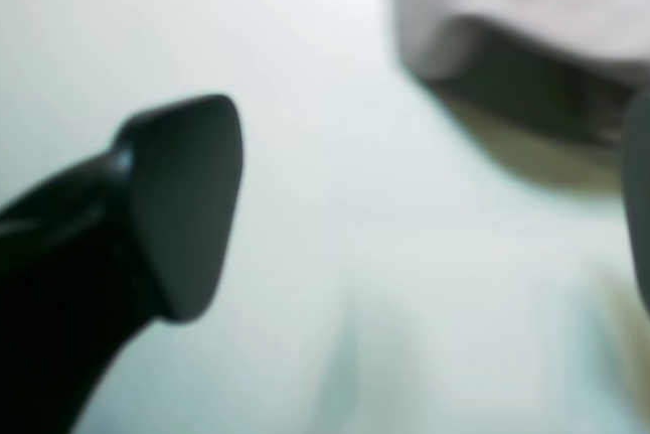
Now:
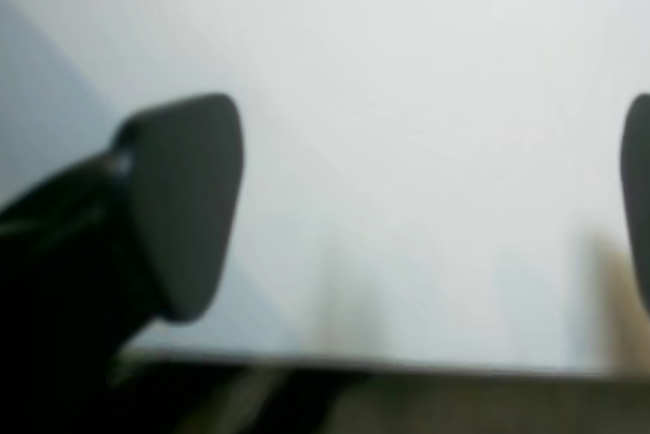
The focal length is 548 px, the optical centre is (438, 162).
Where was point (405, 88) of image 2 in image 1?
[296, 288]
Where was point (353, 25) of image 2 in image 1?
[246, 238]
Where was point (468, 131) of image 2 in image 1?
[353, 322]
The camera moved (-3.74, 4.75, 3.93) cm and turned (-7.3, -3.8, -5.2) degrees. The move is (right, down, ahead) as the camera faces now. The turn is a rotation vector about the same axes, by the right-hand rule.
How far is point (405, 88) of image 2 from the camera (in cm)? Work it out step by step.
Match in image 1: (296, 288)
Lens distortion: small
Corrected for the turn = (296, 288) rotated by (7.3, 3.8, 5.2) degrees = (329, 204)
Shift in y = 204 - 88 = 116 px
Pixels from centre = 204 - 162 = 42 px
Depth = (focal length * move down - pixels from centre * move ahead) / shift = (548 * 4.75 - 42 * 3.93) / 116 = (2603 - 165.06) / 116 = 2437.94 / 116 = 21.0 cm
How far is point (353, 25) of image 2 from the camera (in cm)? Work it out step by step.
Match in image 1: (246, 238)
Lens distortion: small
Corrected for the turn = (246, 238) rotated by (7.3, 3.8, 5.2) degrees = (284, 151)
Shift in y = 151 - 25 = 126 px
Pixels from centre = 151 - 162 = -11 px
Depth = (focal length * move down - pixels from centre * move ahead) / shift = (548 * 4.75 - (-11) * 3.93) / 126 = (2603 - (-43.23)) / 126 = 2646.23 / 126 = 21.0 cm
